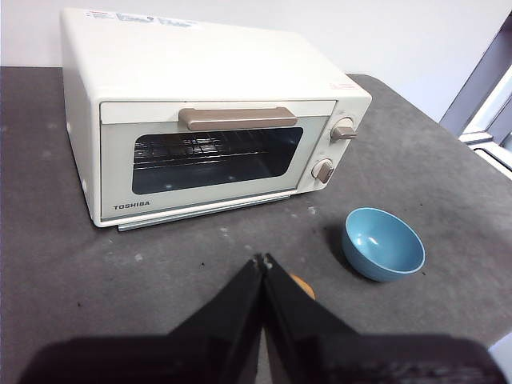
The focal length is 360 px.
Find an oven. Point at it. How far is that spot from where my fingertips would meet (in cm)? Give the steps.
Where the fingertips would meet: pixel (264, 279), depth ≈ 12.3 cm
Oven: pixel (207, 112), depth ≈ 38.0 cm
Ahead = object depth - fingertip depth = 38.0 - 12.3 = 25.7 cm
Right of the fingertips ≈ -5.8 cm
Down from the fingertips ≈ -11.3 cm
Total distance = √(ahead² + right² + down²) = √(25.7² + (-5.8)² + (-11.3)²) = 28.7 cm
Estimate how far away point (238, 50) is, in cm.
48.9
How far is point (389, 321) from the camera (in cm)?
48.8
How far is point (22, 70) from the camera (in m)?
0.68
